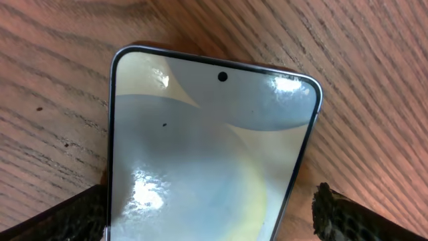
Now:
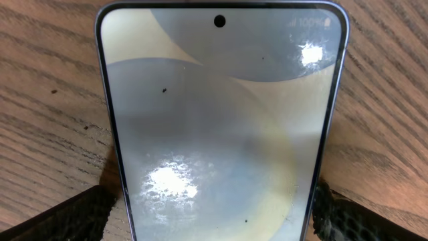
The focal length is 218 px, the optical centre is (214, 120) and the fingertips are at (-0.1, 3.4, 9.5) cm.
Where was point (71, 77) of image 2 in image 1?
[59, 98]
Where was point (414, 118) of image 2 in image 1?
[355, 162]
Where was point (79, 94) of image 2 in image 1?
[65, 114]
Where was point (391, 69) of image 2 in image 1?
[339, 121]
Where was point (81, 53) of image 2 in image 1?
[72, 77]
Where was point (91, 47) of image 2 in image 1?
[83, 74]
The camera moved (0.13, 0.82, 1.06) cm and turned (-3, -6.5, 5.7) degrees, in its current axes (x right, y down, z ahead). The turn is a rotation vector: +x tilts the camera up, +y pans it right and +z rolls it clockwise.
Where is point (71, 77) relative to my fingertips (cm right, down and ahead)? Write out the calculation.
Match in image 1: (59, 98)
Lens distortion: small
Without the rotation = (59, 98) rotated by (3, 6.5, -5.7) degrees = (91, 102)
Shift in y = 102 − 77 = 25 px
Pixels from centre = 102 − 120 = -18 px
Depth = (focal length × move down − pixels from centre × move ahead) ÷ shift = (218 × 0.82 − (-18) × 1.06) ÷ 25 = (178.76 − (-19.08)) ÷ 25 = 197.84 ÷ 25 = 7.9 cm
Right of the camera = (x − centre x) × depth ÷ focal length = (71 − 214) × 7.9 ÷ 218 = -5.2 cm
Down from the camera = (y − centre y) × depth ÷ focal length = (77 − 120) × 7.9 ÷ 218 = -1.6 cm
Offset = (right, down, depth) − fingertips = (-5.2, -1.6, 7.9) − (-0.1, 3.4, 9.5) = (-5.1, -5.0, -1.6) cm
Between the fingers? no
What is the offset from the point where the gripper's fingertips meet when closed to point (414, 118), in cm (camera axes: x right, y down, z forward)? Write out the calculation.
Match in image 1: (355, 162)
Lens distortion: small
Without the rotation = (355, 162) rotated by (3, 6.5, -5.7) degrees = (395, 137)
Shift in x = 395 − 414 = -19 px
Pixels from centre = 395 − 214 = 181 px
Depth = (focal length × move right − pixels from centre × move ahead) ÷ shift = (218 × 0.13 − 181 × 1.06) ÷ (-19) = (28.34 − 191.86) ÷ (-19) = -163.52 ÷ (-19) = 8.6 cm
Right of the camera = (x − centre x) × depth ÷ focal length = (414 − 214) × 8.6 ÷ 218 = 7.9 cm
Down from the camera = (y − centre y) × depth ÷ focal length = (118 − 120) × 8.6 ÷ 218 = -0.1 cm
Offset = (right, down, depth) − fingertips = (7.9, -0.1, 8.6) − (-0.1, 3.4, 9.5) = (8.0, -3.5, -0.9) cm
Between the fingers? no
